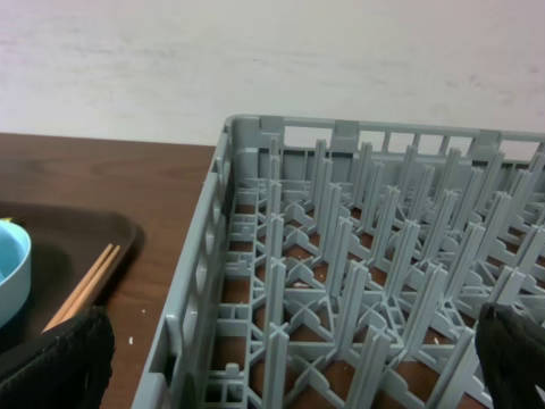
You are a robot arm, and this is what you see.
Q: Work out how far left or right the tray at [70, 232] is from the claw. Roughly is fine. Say it as you would aloud.
A: left by nine inches
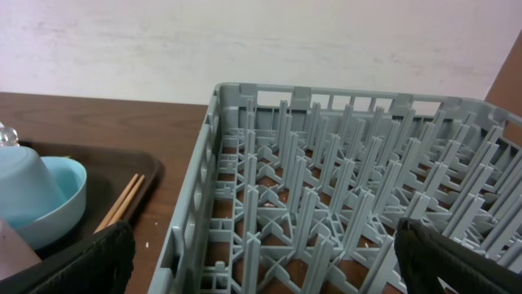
Q: Work out how far left or right the bowl at [41, 232] is from the claw. Roughly is fine. Say it as you would aloud.
A: left by eight inches
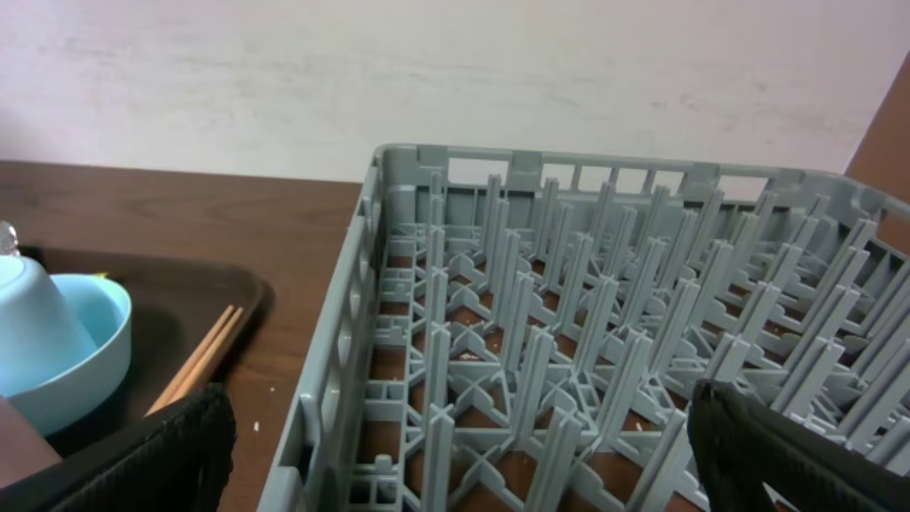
Q: Work out how far left or right the grey rack at [602, 343] is from the claw. Roughly is fine. Say it as you would aloud.
A: right by four inches
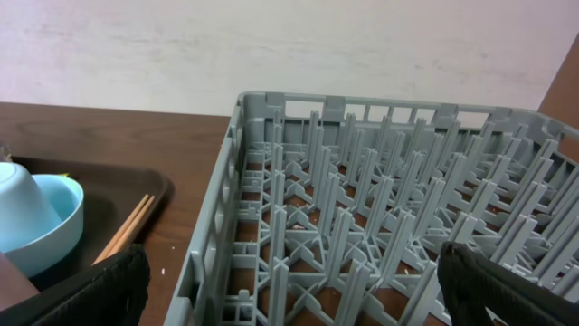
Q: Work out how far left or right the grey rack at [340, 223] is from the claw. Roughly is fine. Say it as you would aloud.
A: right by two inches
